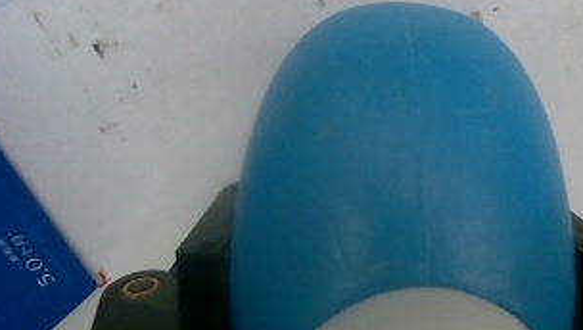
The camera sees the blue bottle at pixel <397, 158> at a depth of 7 centimetres.
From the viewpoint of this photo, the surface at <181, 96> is 23 centimetres away.
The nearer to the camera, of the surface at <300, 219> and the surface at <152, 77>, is the surface at <300, 219>.
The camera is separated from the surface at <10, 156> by 25 centimetres.
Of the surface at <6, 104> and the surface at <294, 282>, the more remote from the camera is the surface at <6, 104>.
